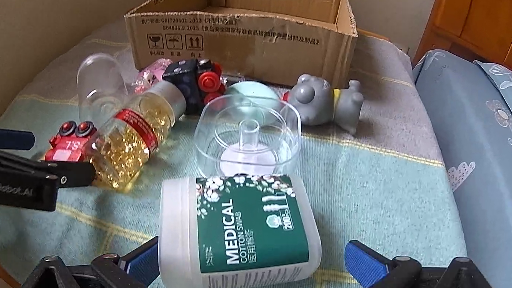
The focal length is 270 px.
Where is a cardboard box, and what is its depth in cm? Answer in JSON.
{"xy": [274, 32], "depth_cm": 23.6}
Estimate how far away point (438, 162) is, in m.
0.24
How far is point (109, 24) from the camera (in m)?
0.41
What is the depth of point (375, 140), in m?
0.25
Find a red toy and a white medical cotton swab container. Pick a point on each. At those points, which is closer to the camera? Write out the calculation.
Red toy: at (69, 143), depth ≈ 18.4 cm
White medical cotton swab container: at (233, 232), depth ≈ 13.4 cm
Compare the depths: 13.4 < 18.4
Closer: white medical cotton swab container
